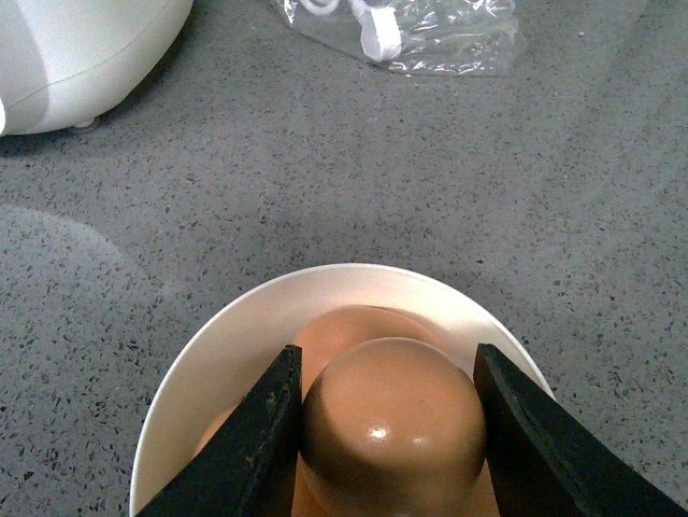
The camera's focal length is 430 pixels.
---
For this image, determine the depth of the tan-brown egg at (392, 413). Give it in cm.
around 8.0 cm
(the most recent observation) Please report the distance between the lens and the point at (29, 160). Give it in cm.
around 23.6 cm
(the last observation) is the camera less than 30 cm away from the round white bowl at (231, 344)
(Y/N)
Y
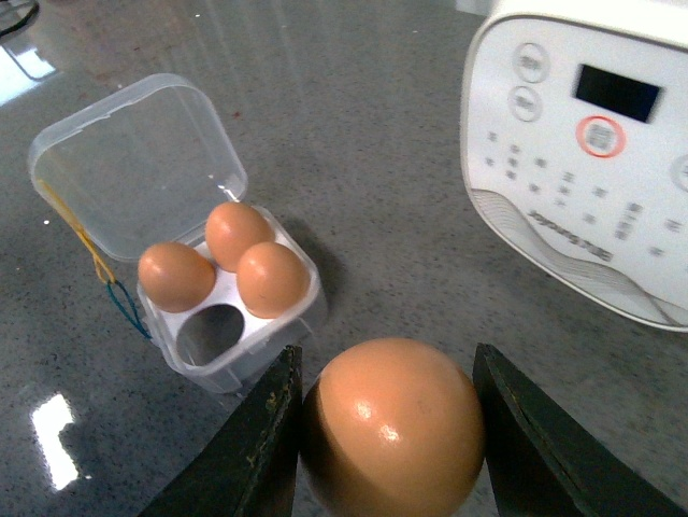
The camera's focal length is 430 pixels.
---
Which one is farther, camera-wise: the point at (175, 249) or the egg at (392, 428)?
the point at (175, 249)
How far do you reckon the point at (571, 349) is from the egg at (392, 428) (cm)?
around 19.1 cm
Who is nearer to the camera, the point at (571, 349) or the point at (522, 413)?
the point at (522, 413)
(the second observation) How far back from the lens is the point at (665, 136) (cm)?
around 14.5 cm
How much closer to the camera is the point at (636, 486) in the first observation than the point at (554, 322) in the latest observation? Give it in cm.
18.2 cm
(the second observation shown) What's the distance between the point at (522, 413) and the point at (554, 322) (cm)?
around 18.9 cm
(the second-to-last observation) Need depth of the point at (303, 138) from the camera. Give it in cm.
around 24.7 cm
